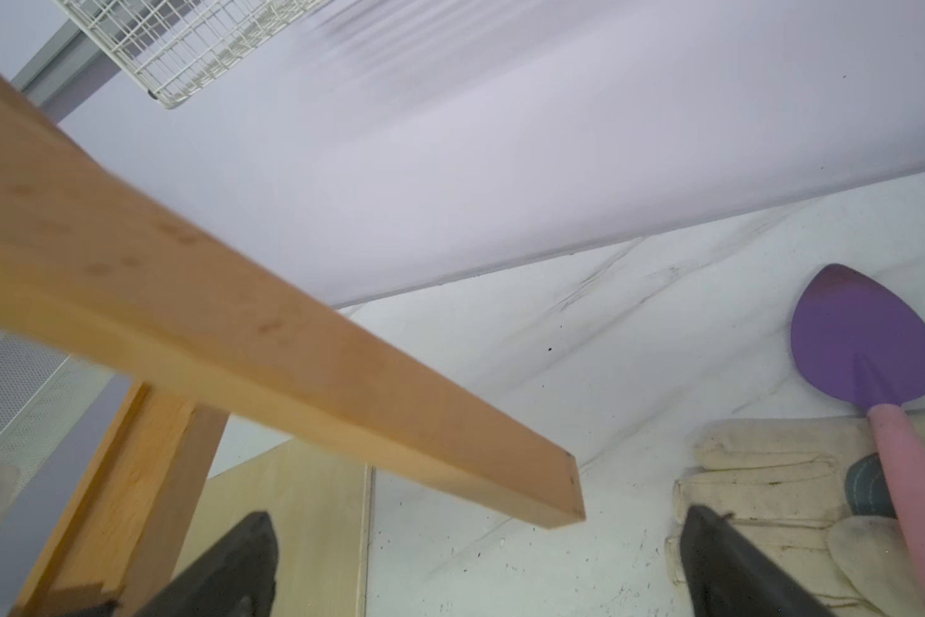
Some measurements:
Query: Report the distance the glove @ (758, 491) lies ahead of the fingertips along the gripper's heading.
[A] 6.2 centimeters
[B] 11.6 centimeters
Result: B
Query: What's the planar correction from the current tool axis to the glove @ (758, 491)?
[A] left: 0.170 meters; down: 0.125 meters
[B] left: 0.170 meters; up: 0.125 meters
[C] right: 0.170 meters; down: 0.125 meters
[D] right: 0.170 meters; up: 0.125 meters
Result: C
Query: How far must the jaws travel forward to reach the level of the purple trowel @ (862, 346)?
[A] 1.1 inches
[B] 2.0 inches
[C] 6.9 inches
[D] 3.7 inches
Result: C
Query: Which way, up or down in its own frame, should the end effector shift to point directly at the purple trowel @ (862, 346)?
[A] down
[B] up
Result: A
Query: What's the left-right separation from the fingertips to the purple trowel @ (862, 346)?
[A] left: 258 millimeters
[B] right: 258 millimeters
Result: B
